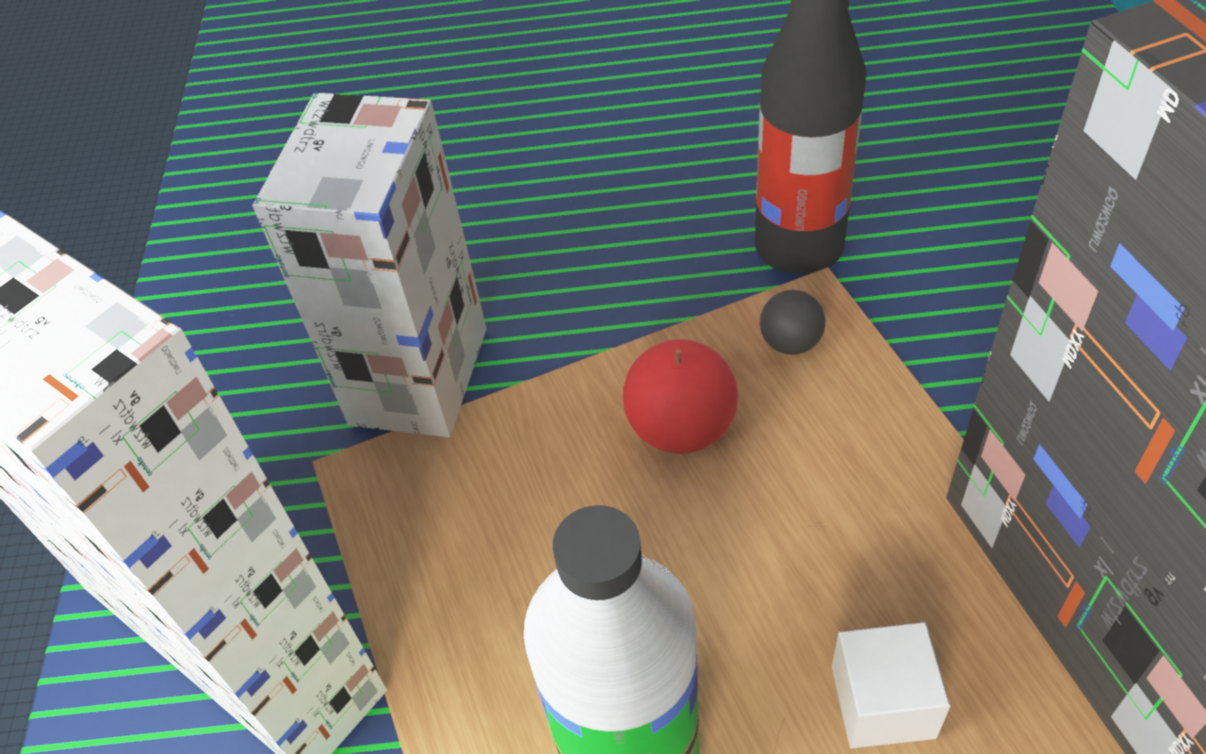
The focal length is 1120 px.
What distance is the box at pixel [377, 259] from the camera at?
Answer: 21.9 inches
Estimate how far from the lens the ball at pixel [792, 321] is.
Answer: 26.1 inches
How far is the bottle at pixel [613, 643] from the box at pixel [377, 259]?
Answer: 9.8 inches
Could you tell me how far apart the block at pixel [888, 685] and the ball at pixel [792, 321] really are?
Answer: 9.1 inches
